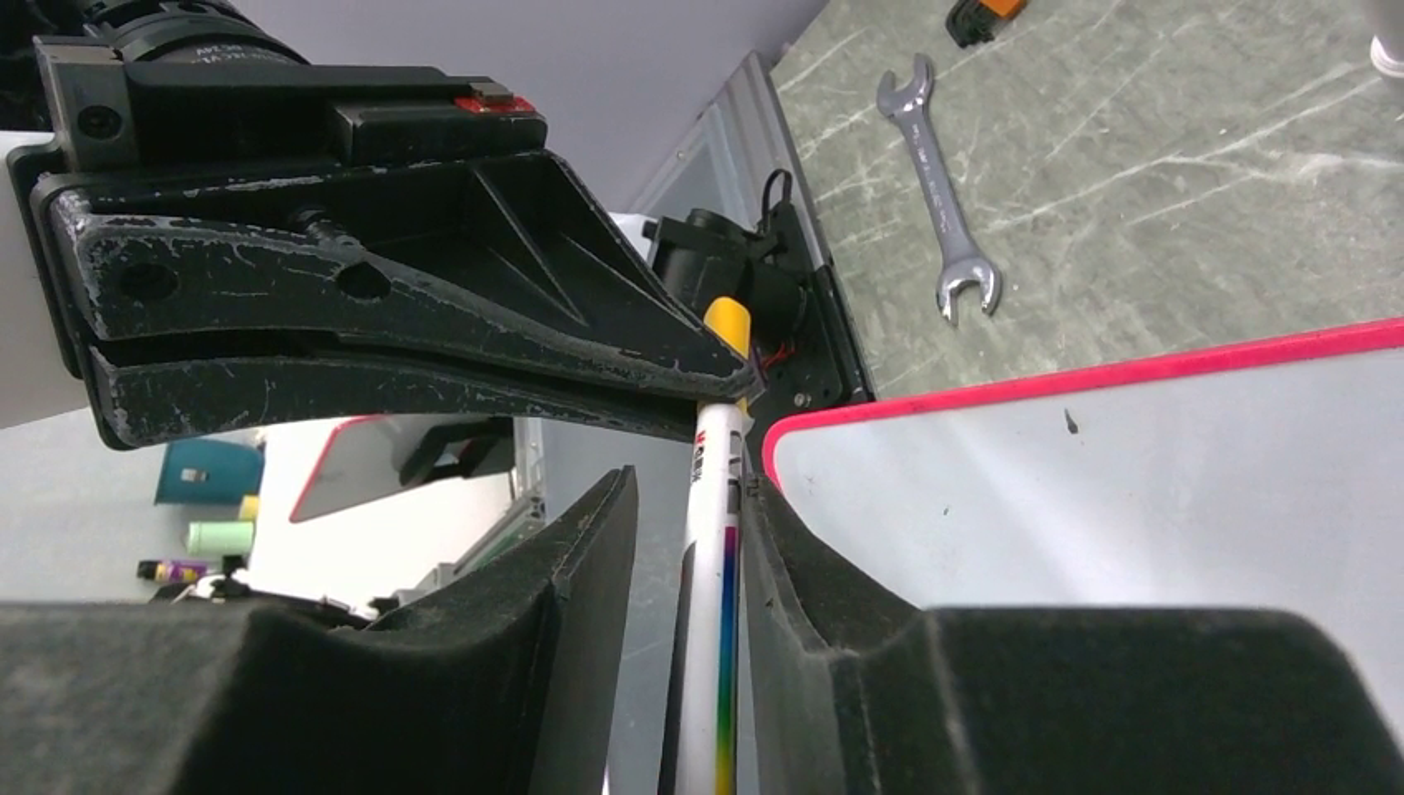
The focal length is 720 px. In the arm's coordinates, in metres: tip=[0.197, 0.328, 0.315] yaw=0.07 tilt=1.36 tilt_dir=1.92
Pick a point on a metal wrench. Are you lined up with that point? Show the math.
Metal wrench: pixel (967, 269)
Going straight down, the gripper lands at: (1049, 545)
Offset right in the image ≈ -0.100 m
Offset up in the image ≈ 0.199 m
Image right, in the arm's axes = (cos(yaw), sin(yaw)) = (cos(0.07), sin(0.07)) = (0.998, 0.070)
Image up, in the arm's axes = (-sin(yaw), cos(yaw)) = (-0.070, 0.998)
Move = offset right × image right + offset up × image up = -0.100 × (0.998, 0.070) + 0.199 × (-0.070, 0.998) = (-0.114, 0.192) m
Target = tip + move = (0.197, 0.328) + (-0.114, 0.192) = (0.083, 0.520) m
Length of the move = √((-0.114)² + 0.192²) = 0.223 m
Lined up (within 0.02 m)? 0.223 ≥ 0.02, so no
